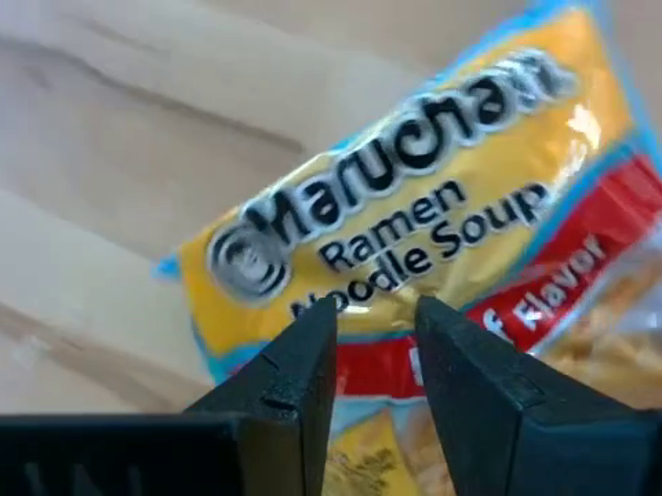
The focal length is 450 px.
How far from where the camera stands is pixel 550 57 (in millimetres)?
96

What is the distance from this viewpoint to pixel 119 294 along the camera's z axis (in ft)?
0.531

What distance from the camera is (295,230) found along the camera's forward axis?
0.360 ft

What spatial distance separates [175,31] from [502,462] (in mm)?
151

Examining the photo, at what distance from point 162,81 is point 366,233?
0.093 metres

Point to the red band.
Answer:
(534, 295)

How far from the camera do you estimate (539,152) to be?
0.096 metres

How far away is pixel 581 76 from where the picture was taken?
95 mm

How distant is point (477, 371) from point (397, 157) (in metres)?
0.052

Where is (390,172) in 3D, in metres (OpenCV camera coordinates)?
(0.014, -0.017, 0.103)

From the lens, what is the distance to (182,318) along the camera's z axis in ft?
0.509

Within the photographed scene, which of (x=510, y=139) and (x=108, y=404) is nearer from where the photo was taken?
(x=510, y=139)

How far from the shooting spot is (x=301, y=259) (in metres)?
0.111

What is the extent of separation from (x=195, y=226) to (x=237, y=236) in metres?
0.042

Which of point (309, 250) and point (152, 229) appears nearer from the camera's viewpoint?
point (309, 250)

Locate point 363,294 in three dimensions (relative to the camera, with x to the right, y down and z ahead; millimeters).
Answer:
(8, 11, 109)

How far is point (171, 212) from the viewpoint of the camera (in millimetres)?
153

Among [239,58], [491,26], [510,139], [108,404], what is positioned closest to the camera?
[510,139]
